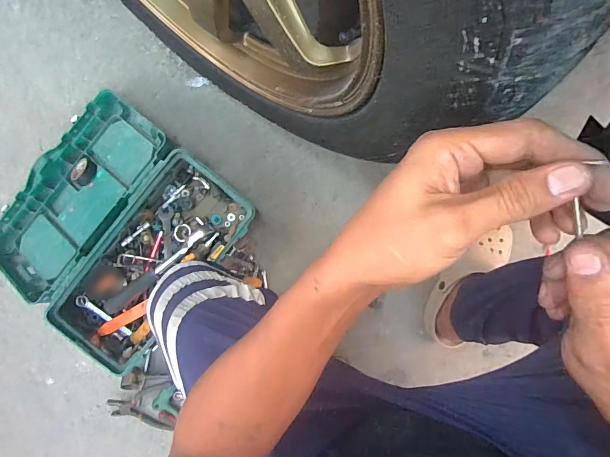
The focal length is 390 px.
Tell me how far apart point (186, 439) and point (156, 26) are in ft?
2.065

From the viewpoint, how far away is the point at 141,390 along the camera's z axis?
713 mm

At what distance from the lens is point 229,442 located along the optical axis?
1.003 ft

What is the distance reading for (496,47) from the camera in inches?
8.39

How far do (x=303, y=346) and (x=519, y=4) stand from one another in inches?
8.83

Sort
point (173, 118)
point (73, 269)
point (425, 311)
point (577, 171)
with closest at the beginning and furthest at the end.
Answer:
1. point (577, 171)
2. point (73, 269)
3. point (173, 118)
4. point (425, 311)

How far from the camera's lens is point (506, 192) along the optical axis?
0.672ft

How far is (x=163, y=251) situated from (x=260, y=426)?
45.2 centimetres

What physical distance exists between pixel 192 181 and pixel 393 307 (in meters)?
0.461

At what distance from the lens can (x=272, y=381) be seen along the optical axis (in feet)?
0.918

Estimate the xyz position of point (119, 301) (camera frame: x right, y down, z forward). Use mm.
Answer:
(-341, 135, 680)

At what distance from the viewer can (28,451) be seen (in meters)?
0.734

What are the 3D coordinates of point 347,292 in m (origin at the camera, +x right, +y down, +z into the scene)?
(0.025, 0.039, 0.242)

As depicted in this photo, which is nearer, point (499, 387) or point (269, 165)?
point (499, 387)

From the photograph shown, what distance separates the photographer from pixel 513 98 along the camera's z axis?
25.7 cm

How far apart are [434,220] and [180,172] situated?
586mm

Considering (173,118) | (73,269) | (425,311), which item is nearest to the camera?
(73,269)

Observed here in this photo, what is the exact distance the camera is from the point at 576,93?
781mm

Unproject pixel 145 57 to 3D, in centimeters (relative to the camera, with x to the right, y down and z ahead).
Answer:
(-29.2, -31.2, 68.1)

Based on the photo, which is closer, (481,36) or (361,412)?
(481,36)

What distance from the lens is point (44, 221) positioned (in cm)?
66.6

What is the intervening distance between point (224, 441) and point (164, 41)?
2.105 feet

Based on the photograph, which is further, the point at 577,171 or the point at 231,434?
the point at 231,434
